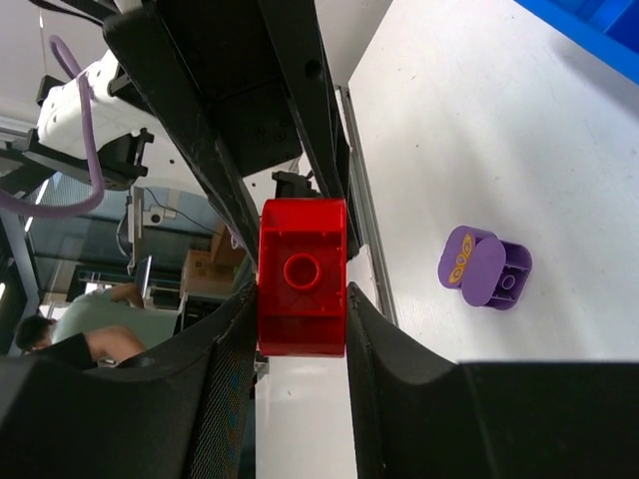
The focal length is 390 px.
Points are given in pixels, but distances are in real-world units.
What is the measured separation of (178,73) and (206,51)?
0.021m

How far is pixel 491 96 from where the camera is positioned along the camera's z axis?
0.412 m

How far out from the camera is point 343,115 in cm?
77.6

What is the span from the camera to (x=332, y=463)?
1.941 ft

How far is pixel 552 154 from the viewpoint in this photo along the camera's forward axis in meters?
0.334

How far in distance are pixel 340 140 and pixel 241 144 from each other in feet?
0.180

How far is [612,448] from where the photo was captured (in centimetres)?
3.0

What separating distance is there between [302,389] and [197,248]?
443.2 centimetres

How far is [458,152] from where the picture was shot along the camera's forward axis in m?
0.448

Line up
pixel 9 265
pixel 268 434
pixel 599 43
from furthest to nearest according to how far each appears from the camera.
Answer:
pixel 9 265, pixel 268 434, pixel 599 43

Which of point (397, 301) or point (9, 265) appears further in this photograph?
point (9, 265)

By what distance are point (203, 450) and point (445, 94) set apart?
50.5cm

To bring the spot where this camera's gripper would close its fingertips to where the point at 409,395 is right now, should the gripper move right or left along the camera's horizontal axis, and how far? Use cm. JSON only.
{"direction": "right", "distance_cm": 1.7}

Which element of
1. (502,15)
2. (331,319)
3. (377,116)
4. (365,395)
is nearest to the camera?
(365,395)

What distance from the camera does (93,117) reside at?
353mm

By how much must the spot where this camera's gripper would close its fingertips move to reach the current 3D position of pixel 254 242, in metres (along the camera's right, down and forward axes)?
(-0.023, -0.018, 0.024)

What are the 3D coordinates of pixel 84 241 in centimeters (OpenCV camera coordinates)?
(-274.3, -4.0, 451.9)

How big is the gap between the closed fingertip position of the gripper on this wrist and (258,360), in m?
0.897

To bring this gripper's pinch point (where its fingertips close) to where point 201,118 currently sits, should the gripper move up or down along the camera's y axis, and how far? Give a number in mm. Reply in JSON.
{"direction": "up", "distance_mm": 70}

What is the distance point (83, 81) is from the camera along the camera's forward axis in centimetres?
34.2

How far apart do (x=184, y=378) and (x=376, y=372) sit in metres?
0.033

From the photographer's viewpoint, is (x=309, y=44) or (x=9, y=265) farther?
(x=9, y=265)

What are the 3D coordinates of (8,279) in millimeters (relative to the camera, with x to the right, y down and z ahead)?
(-3575, 396, 4439)

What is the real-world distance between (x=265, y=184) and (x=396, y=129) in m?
0.216

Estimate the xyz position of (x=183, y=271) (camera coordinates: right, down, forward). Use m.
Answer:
(-1.741, 0.338, 4.979)

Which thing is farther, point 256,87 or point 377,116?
point 377,116

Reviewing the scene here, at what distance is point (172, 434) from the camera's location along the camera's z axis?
61 millimetres
